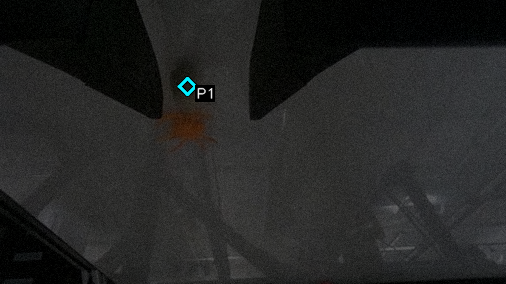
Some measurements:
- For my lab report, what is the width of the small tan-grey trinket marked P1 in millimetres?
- 16 millimetres
